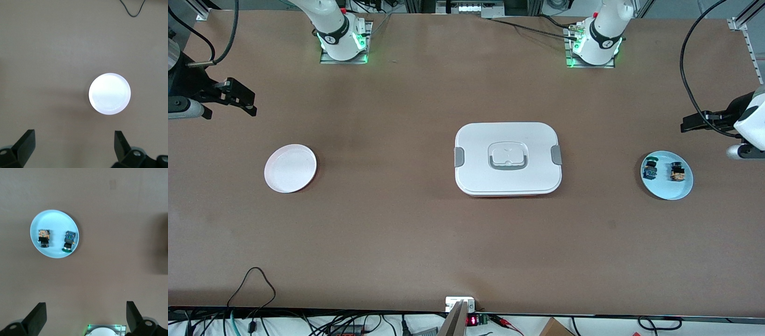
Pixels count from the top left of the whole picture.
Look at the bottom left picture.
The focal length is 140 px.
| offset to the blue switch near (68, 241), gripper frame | 4 inches to the left, then 3 inches up, then 14 inches forward |
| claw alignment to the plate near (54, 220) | 6 inches to the left, then 6 inches up |
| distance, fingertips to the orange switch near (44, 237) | 16 inches |
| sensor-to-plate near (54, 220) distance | 20 inches |
